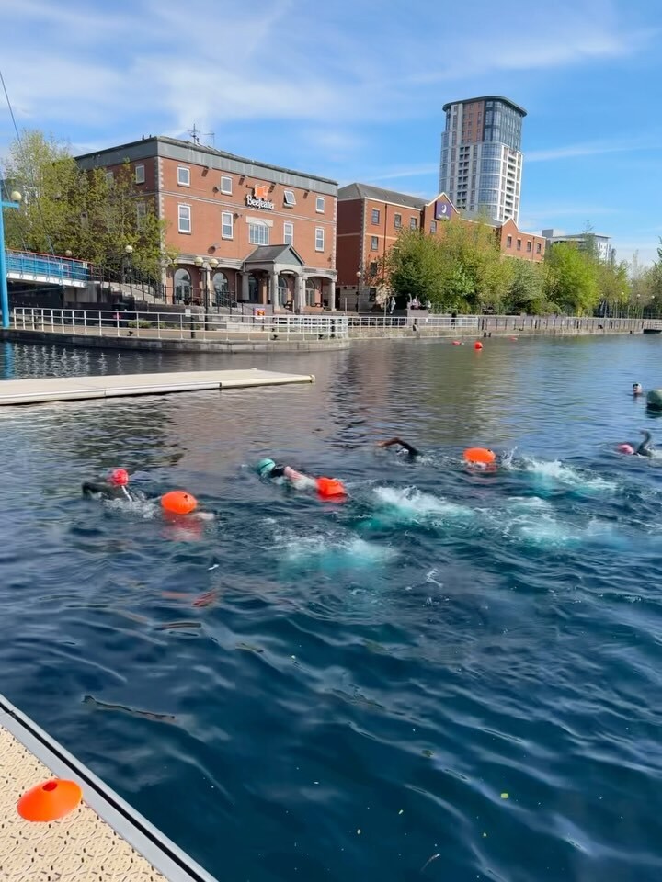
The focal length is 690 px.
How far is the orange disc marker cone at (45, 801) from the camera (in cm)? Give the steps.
Endpoints: (19, 816), (79, 786)
Physical size ~ 28.7 cm
Size in the image = sqrt((79 - 19)**2 + (816 - 786)**2) = 67 px
Distance = focal length * physical size / size in the image = 690 * 28.7 / 67 = 295.6 cm
